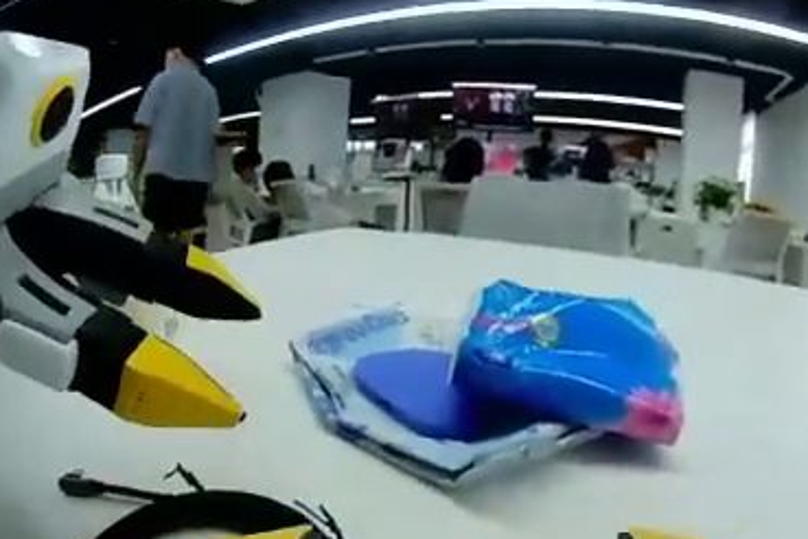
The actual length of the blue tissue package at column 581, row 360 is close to 122 millimeters.
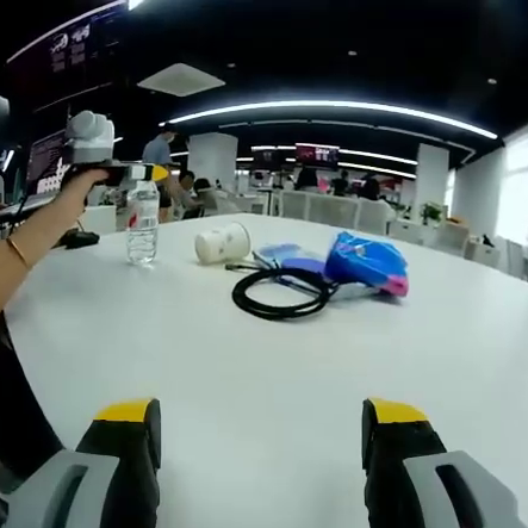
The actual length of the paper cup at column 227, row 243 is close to 97 millimeters.
